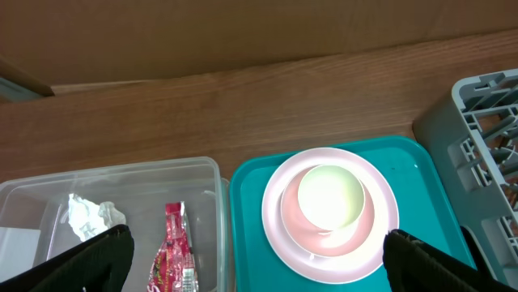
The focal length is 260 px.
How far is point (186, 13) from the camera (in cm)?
40.1
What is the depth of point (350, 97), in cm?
45.7
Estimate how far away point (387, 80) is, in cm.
46.1
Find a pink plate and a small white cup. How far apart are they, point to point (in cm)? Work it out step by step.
Pink plate: at (338, 270), depth ~ 34.2 cm
Small white cup: at (332, 193), depth ~ 30.3 cm
Offset across the image ~ 11.0 cm
Depth offset = 34.2 - 30.3 = 3.9 cm
Straight-line distance = sqrt(offset across the image**2 + depth offset**2) = sqrt(11.0**2 + 3.9**2) = 11.7 cm
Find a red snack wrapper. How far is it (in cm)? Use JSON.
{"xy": [173, 276], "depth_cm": 35.8}
